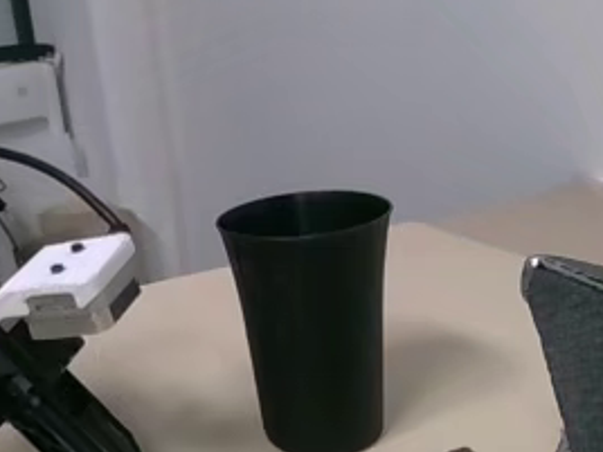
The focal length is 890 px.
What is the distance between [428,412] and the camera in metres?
0.466

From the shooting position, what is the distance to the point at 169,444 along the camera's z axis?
17.63 inches

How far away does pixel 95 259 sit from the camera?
1.223ft

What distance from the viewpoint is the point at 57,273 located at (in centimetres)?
36.8

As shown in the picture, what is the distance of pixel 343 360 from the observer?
41.9cm

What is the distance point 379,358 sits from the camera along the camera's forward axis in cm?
44.5

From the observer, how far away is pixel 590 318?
0.311ft

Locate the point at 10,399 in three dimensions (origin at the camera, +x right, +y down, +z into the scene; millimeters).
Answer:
(-127, 76, 374)

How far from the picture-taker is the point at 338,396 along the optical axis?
42.2cm

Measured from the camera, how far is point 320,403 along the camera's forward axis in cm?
42.1
